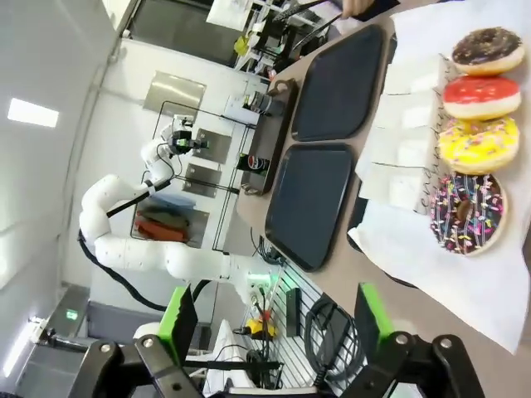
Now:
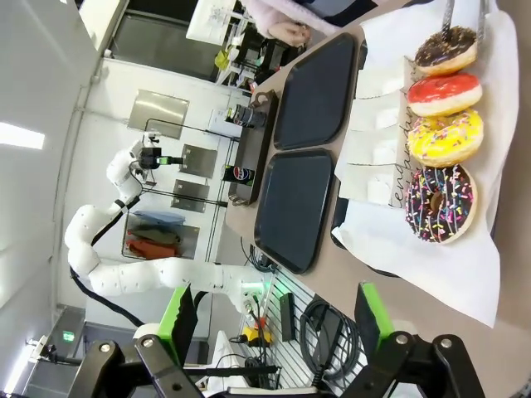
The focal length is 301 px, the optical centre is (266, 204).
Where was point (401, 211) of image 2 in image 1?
[425, 217]
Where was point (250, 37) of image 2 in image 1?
[271, 25]
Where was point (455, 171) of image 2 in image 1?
[487, 180]
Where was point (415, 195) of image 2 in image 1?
[442, 202]
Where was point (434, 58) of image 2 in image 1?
[474, 57]
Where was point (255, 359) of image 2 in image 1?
[258, 352]
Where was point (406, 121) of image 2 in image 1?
[437, 123]
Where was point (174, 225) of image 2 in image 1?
[184, 209]
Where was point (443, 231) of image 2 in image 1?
[470, 244]
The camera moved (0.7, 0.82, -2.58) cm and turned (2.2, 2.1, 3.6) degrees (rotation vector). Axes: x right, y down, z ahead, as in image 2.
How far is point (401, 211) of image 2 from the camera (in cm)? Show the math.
In image 1: (425, 217)
Lens distortion: too large to triangulate
Depth ≈ 36.8 cm
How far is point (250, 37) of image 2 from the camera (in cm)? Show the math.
In image 1: (271, 25)
Lens distortion: too large to triangulate
Depth ≈ 247.2 cm
